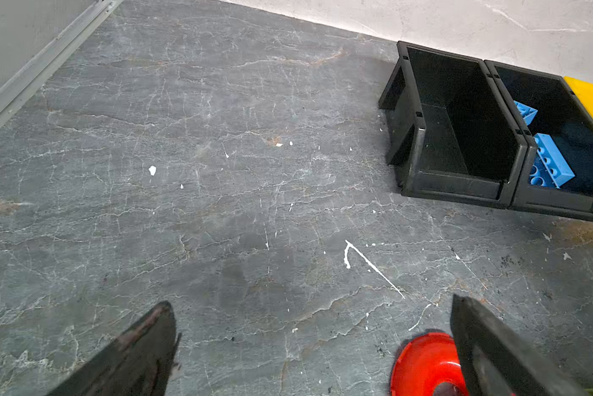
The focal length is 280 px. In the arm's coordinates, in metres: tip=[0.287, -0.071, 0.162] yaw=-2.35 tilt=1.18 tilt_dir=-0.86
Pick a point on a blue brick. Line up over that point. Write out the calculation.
Blue brick: at (556, 164)
Where the gripper would land: (275, 376)
Error right in the picture ≈ 0.326 m
Error up in the picture ≈ 0.200 m
Picture right, in the arm's axes = (cos(yaw), sin(yaw)) = (cos(-2.35), sin(-2.35)) = (-0.703, -0.711)
Picture up, in the arm's axes = (-sin(yaw), cos(yaw)) = (0.711, -0.703)
Move = error right × picture right + error up × picture up = 0.326 × (-0.703, -0.711) + 0.200 × (0.711, -0.703) = (-0.087, -0.372) m
Target = tip + move = (0.287, -0.071) + (-0.087, -0.372) = (0.200, -0.443) m
Length of the move = √((-0.087)² + (-0.372)²) = 0.382 m
Lined up before moving (within 0.02 m)? 0.382 ≥ 0.02, so no
